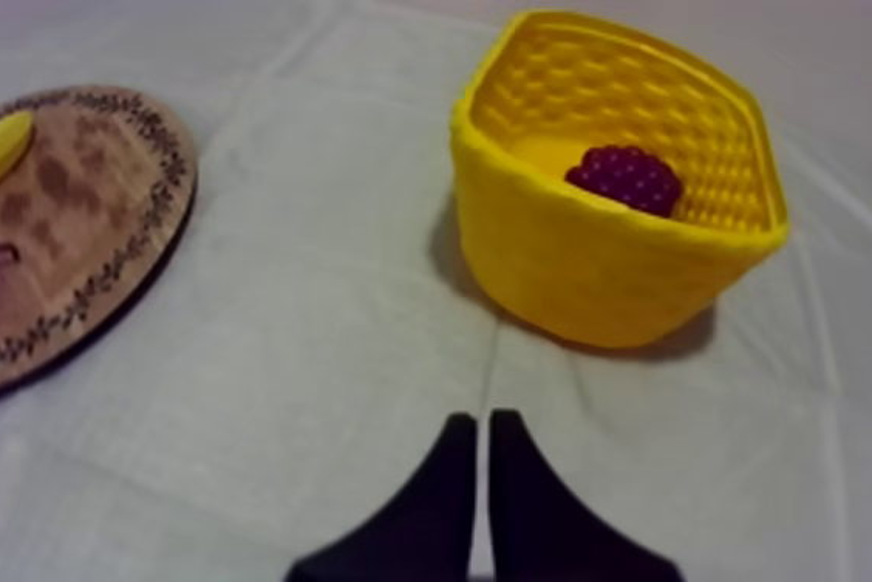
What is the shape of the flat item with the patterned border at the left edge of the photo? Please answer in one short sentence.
The item appears to be round.

Edge to edge, how wide is the yellow basket at pixel (589, 287)? Roughly is fine.
161 mm

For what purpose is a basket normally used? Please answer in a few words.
Holding or carrying items

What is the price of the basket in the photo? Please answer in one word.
Unknown

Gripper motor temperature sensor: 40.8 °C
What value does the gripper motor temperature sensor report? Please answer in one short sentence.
The gripper motor temperature sensor reports 40.8 °C.

